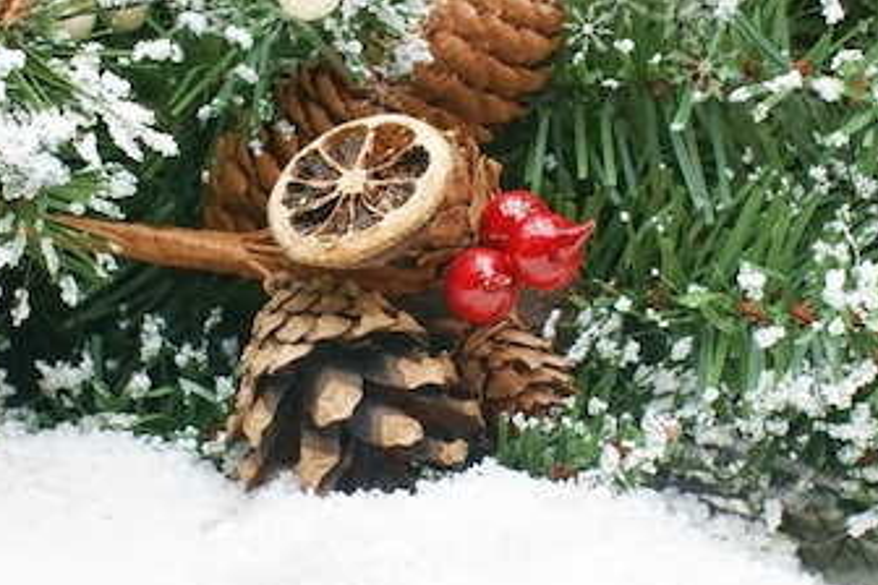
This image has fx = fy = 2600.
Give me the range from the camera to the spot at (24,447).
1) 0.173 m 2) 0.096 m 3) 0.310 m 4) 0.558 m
4
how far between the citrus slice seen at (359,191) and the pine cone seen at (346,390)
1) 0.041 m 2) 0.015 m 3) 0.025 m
1
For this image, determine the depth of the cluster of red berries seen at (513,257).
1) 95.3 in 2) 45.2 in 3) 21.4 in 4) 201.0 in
3
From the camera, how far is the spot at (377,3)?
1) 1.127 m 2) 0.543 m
2
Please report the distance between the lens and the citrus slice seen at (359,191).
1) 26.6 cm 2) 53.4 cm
2
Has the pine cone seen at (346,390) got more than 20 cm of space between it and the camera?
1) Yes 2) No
1
